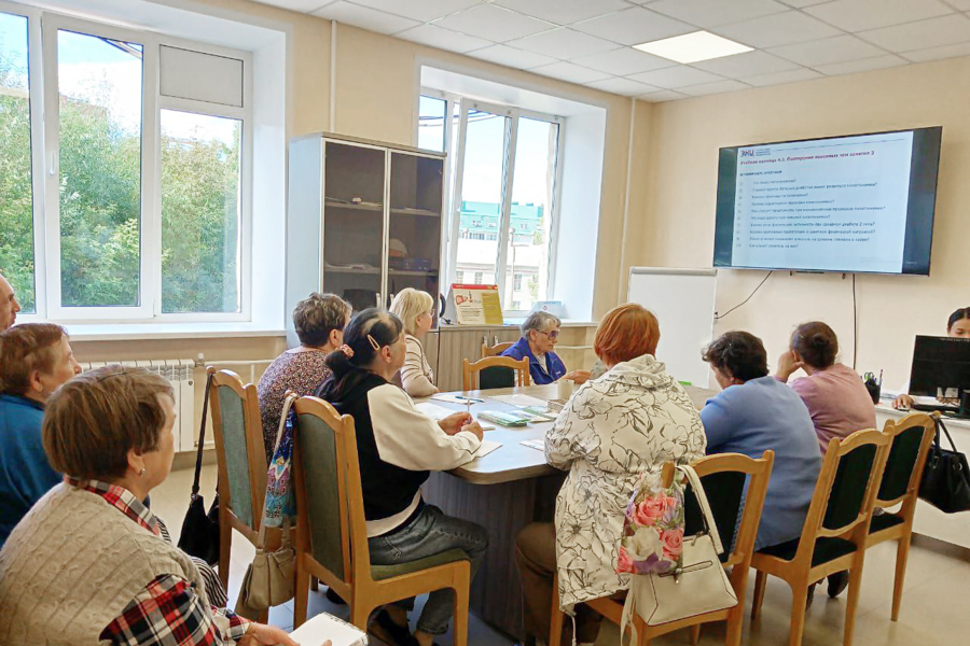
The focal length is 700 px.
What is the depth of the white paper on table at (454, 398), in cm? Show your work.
Edge pixels: (431, 397), (484, 401)
Actual size ≈ 24.7 cm
Size in the image = √((484 - 431)² + (401 - 397)²) = 53 px
Distance = focal length × actual size / size in the image = 700 × 24.7 / 53 = 326.2 cm
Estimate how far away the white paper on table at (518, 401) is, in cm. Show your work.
Edge pixels: (490, 397), (547, 402)
Actual size ≈ 27.1 cm
Size in the image = √((547 - 490)² + (402 - 397)²) = 57 px
Distance = focal length × actual size / size in the image = 700 × 27.1 / 57 = 332.8 cm
